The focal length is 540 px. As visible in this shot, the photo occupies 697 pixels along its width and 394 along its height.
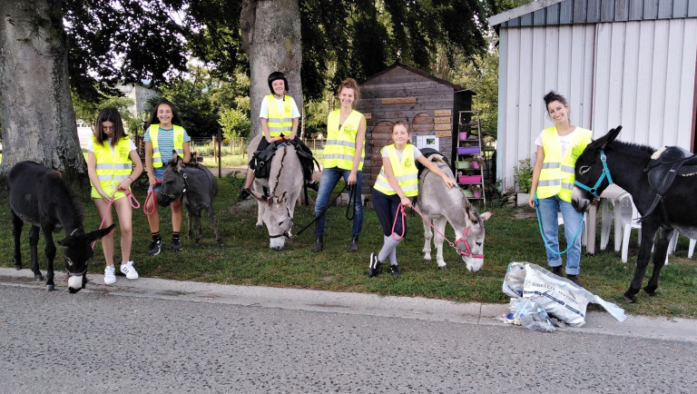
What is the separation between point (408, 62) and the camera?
17.1 metres

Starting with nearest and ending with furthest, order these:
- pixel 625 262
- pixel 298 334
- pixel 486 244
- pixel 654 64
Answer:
pixel 298 334, pixel 625 262, pixel 486 244, pixel 654 64

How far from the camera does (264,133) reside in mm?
7871

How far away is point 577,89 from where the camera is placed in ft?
37.1

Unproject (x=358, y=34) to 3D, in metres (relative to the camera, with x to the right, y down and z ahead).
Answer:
(0.31, -4.80, 15.85)

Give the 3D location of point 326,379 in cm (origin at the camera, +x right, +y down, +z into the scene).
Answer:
(-15, 124, 364)

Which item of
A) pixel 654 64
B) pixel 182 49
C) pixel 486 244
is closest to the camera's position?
pixel 486 244

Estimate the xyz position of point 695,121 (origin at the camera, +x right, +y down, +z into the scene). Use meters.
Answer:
(6.92, -1.51, 10.72)

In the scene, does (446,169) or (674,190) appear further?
(446,169)

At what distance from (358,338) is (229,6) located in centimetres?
1336

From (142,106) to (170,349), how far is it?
182ft

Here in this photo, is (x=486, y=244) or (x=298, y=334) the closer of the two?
(x=298, y=334)

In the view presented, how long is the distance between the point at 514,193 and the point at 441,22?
21.7ft

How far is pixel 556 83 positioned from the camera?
37.3 ft

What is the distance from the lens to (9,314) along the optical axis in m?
5.12

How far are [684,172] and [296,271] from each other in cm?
417

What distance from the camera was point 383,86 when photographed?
12.6 meters

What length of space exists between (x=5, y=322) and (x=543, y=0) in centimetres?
1087

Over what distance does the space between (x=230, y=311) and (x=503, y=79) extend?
8.75 m

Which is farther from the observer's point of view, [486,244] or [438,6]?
[438,6]

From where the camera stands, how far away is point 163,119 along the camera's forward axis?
730 centimetres

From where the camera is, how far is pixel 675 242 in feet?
24.0

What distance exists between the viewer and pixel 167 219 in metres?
10.5
